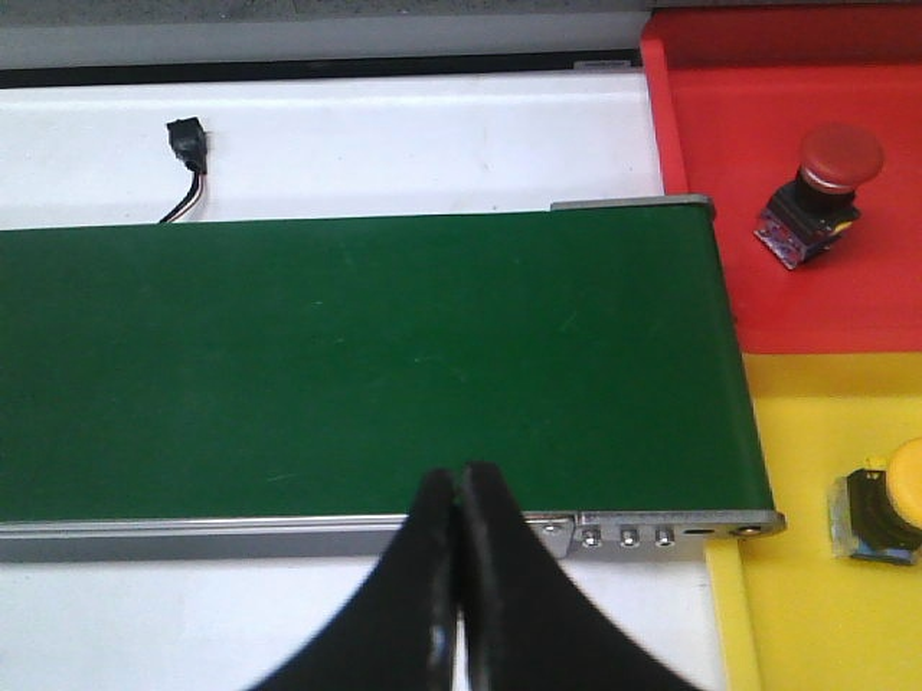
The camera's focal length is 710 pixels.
Input: Does the yellow tray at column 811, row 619 lie closer than 20 cm to the tips of the claw?
Output: no
Input: Does the yellow button at column 903, row 471 lie closer than 30 cm to the tips of the claw?
Output: yes
Input: Does the red-capped button at column 840, row 154 lie closer than 20 cm to the tips of the claw?
Output: no
